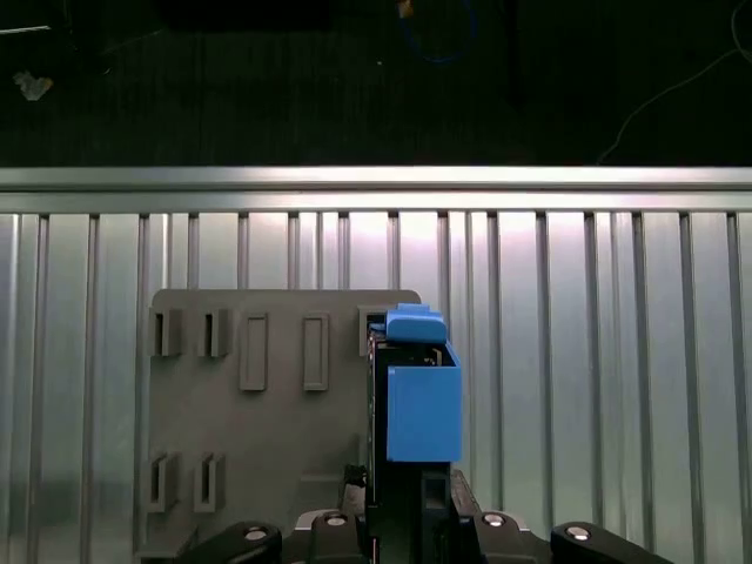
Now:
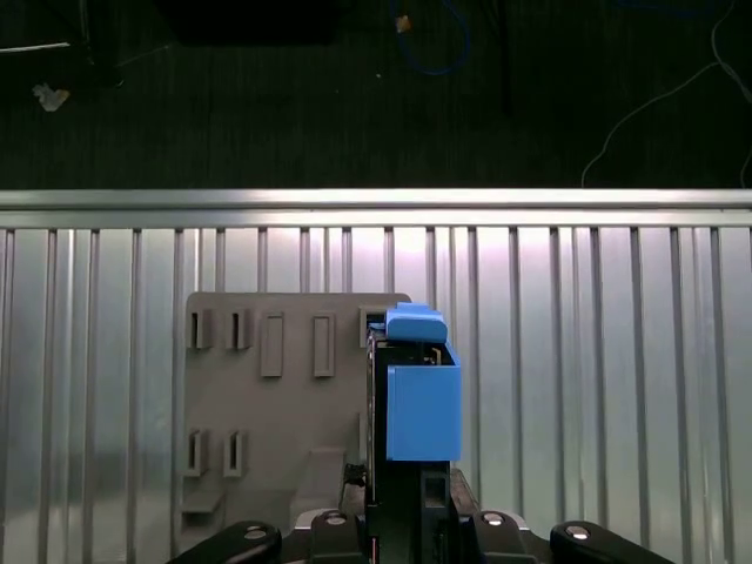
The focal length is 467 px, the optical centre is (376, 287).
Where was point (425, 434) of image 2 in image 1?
moved
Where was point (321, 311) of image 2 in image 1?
[312, 312]
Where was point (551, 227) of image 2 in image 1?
[586, 212]
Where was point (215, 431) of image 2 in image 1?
[186, 456]
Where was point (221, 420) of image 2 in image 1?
[193, 442]
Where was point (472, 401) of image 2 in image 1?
[493, 419]
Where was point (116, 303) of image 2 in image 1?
[69, 303]
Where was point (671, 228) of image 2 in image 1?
[728, 213]
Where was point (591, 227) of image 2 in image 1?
[633, 212]
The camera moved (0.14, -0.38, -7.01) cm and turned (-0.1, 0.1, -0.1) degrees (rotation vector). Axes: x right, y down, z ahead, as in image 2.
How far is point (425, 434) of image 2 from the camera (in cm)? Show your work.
Same point in image 1: it moved, so can't triangulate
Estimated depth ≈ 11.9 cm
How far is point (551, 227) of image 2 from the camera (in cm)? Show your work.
Same point in image 1: (586, 212)
Lens distortion: small
Corrected for the turn = (586, 212) rotated by (0.1, -0.1, 0.1) degrees = (585, 212)
Parallax in x = 585 - 551 = 34 px
Pixels from centre = 585 - 376 = 209 px
Depth = (focal length * move right - pixels from centre * move ahead) / parallax = (467 * 0.14 - 209 * (-7.01)) / 34 = (65.38 - (-1465.09)) / 34 = 1530.47 / 34 = 45.0 cm
